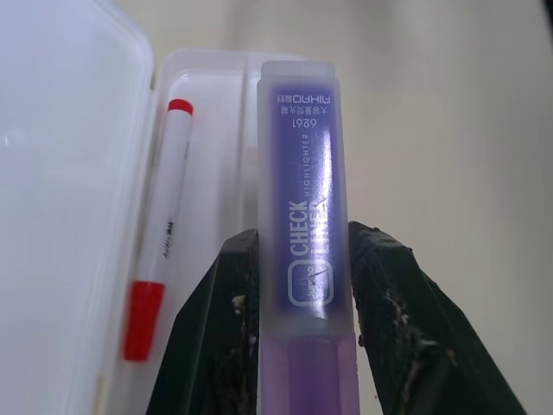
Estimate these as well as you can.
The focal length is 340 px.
<question>what is distance of the red marker seen at [162, 225] to the camera
Roughly is fine. Answer in a sentence.</question>
<answer>The camera is 0.16 m from the red marker seen at [162, 225].</answer>
<question>How far does the camera sit from pixel [105, 15]? Roughly is fine. Tell me briefly.</question>
<answer>The camera is 0.16 m from pixel [105, 15].</answer>
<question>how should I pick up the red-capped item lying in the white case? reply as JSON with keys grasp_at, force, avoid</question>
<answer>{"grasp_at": "middle of the white barrel, across its width", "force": "light to moderate", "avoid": "pulling on the red cap or hitting the case wall"}</answer>
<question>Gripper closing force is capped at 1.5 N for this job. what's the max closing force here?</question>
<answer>The closing force is capped at 1.5 N.</answer>
<question>the depth at the purple marker seen at [301, 225]? Roughly is fine. Tell me briefly.</question>
<answer>About 0.09 m from the camera.</answer>
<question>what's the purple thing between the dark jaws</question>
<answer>It's a highlighter, with CHECK LINER printed on it.</answer>
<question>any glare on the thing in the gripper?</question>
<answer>Yes, there's a bright shiny reflection on its purple face.</answer>
<question>What's the camera depth reading for pixel [291, 207]? Roughly is fine. Tell me briefly.</question>
<answer>0.09 m.</answer>
